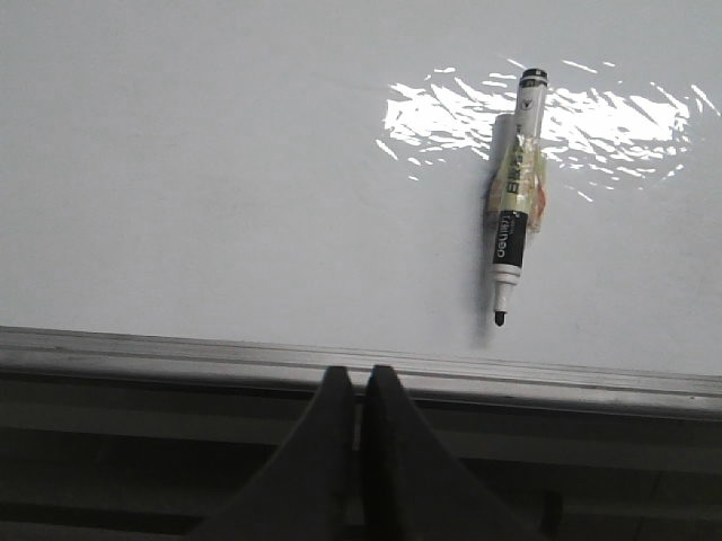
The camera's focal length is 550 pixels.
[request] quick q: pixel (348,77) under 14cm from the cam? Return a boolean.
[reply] false
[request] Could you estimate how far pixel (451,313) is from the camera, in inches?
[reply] 11.4
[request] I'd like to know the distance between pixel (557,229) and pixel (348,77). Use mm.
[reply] 146
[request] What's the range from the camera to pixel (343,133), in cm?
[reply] 31.1
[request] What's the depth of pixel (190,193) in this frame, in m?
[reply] 0.296
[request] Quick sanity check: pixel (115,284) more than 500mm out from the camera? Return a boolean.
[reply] false
